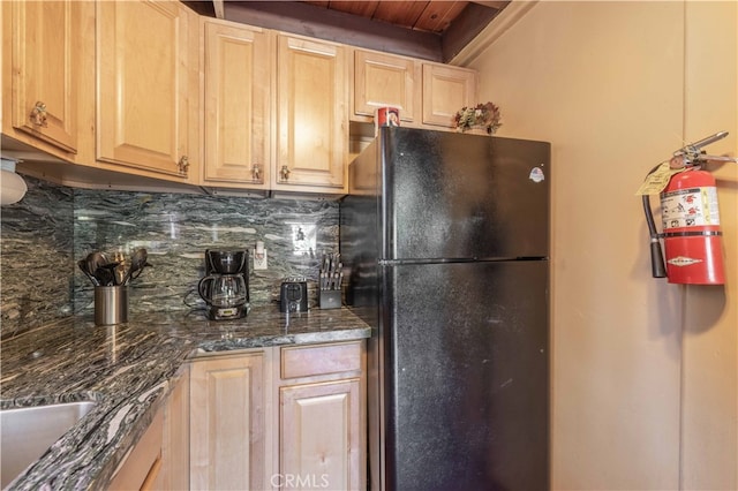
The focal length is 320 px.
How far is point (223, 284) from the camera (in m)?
1.490
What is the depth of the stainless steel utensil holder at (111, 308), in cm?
137.3
